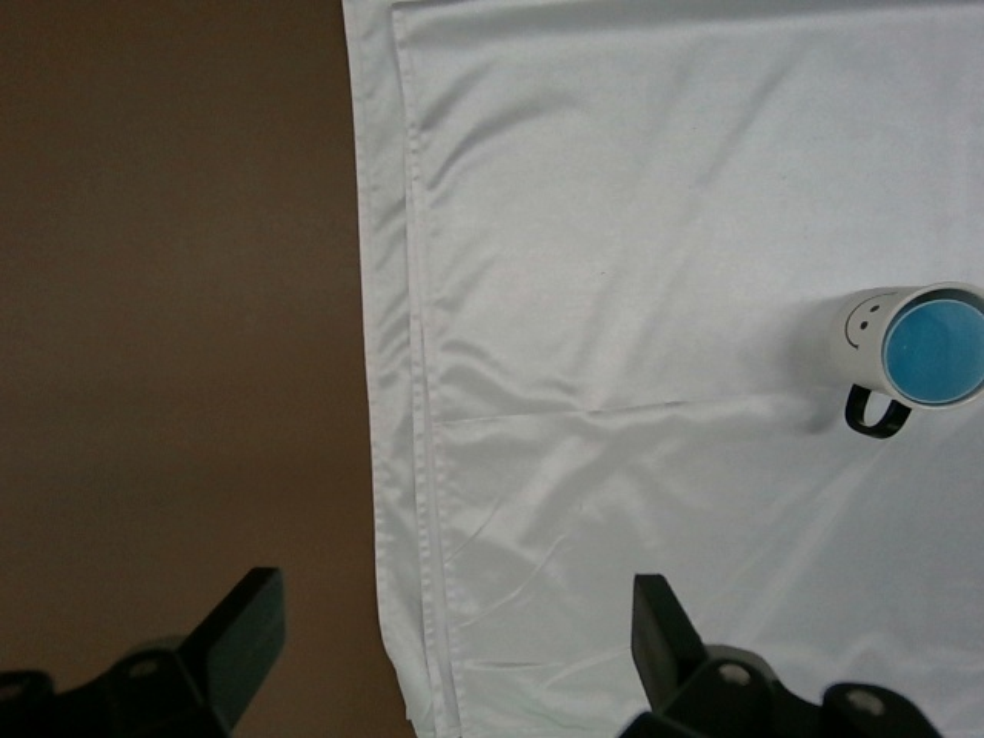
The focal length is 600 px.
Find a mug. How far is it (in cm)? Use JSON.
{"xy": [907, 345], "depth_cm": 43.3}
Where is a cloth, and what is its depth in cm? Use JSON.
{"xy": [623, 199], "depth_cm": 50.9}
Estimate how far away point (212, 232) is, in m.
0.536
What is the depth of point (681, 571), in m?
0.554
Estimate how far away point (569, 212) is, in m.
0.513
